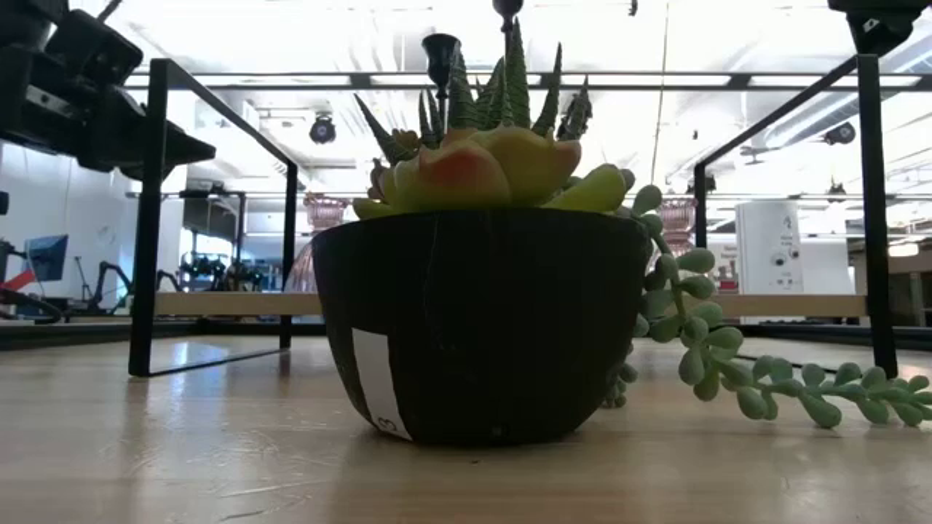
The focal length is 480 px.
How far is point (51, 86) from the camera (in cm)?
36.5
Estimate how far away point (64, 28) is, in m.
0.362
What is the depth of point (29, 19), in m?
0.381
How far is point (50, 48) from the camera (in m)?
0.361
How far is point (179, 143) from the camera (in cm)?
38.4
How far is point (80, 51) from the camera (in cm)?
36.3
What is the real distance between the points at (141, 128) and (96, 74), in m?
0.064
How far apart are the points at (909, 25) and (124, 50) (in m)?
0.706
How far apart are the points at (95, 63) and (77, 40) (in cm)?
1.9
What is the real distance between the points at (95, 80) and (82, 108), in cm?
5.3
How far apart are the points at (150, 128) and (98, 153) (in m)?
0.041
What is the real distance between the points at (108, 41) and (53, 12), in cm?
7.8
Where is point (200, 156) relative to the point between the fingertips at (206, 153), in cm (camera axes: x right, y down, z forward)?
-0.2, 0.3, -0.5
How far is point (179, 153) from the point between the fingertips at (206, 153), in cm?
1.9
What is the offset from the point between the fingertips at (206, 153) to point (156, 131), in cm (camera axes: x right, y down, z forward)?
-3.0, -1.4, -1.7
